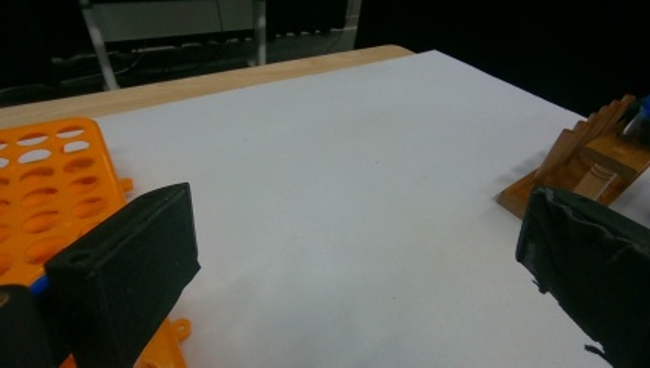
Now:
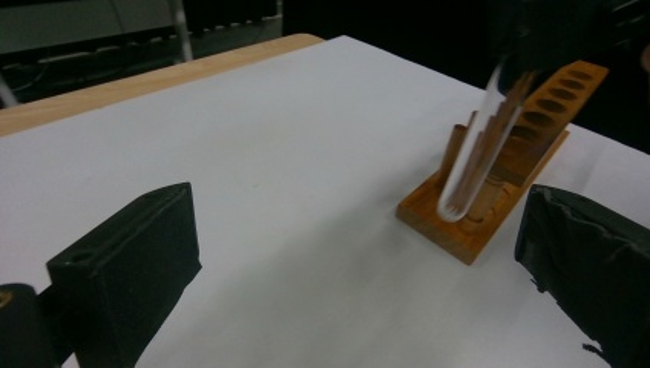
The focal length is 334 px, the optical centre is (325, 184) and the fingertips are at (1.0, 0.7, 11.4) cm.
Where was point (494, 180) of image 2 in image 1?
[603, 174]
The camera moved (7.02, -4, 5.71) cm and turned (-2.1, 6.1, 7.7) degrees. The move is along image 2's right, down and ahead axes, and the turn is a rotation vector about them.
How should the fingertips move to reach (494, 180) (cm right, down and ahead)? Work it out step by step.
In image 1: (603, 174)
Lens distortion: small
Without the rotation = (603, 174) rotated by (2.1, -6.1, -7.7) degrees = (544, 131)
Shift in x = 544 - 494 = 50 px
Pixels from centre = 544 - 325 = 219 px
Depth = (focal length * move right - pixels from centre * move ahead) / shift = (334 * 7.02 - 219 * 5.71) / 50 = (2344.68 - 1250.49) / 50 = 1094.19 / 50 = 21.9 cm
Right of the camera = (x - centre x) * depth / focal length = (494 - 325) * 21.9 / 334 = 11.1 cm
Down from the camera = (y - centre y) * depth / focal length = (180 - 184) * 21.9 / 334 = -0.3 cm
From the fingertips = (right, down, depth) - fingertips = (11.1, -0.3, 21.9) - (1.0, 0.7, 11.4) = (10.1, -1.0, 10.5) cm
Between the fingers? no
